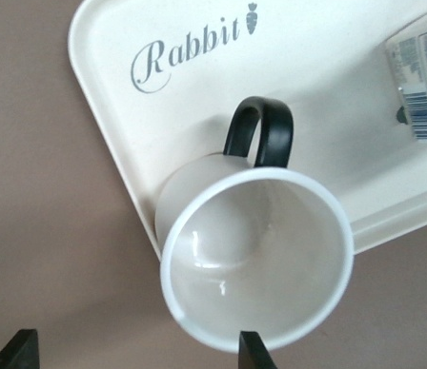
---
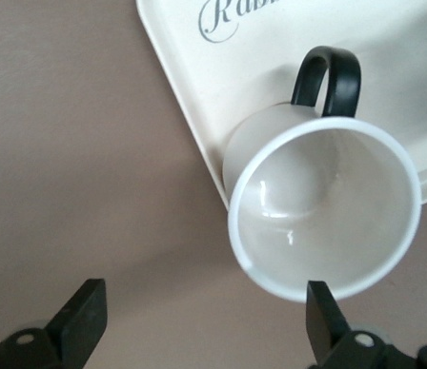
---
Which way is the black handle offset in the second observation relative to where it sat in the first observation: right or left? right
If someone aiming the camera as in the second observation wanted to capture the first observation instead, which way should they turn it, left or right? right
